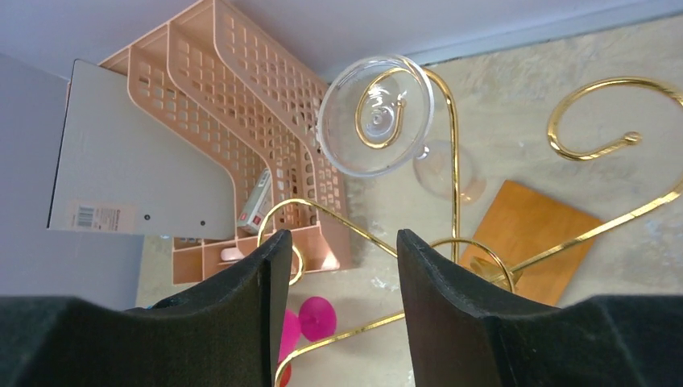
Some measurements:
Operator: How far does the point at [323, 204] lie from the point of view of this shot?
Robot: 52.7 centimeters.
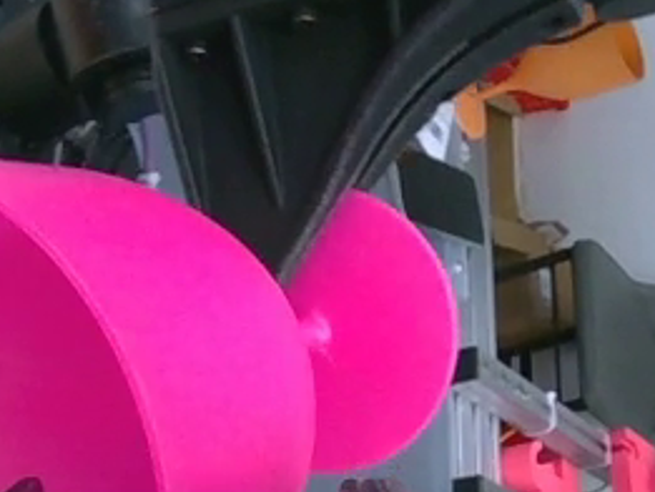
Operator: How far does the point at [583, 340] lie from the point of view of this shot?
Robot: 233.8 centimeters.
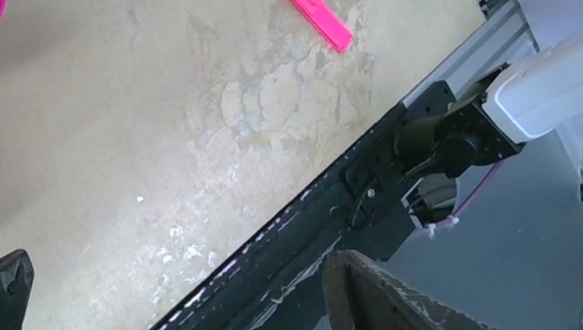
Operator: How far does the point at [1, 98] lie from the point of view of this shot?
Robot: 39.1 centimeters.
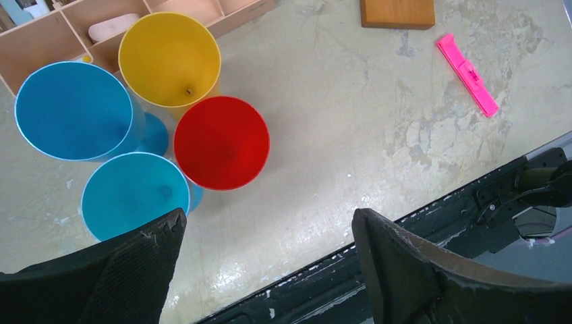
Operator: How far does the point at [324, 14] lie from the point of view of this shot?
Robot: 44.9 centimeters.
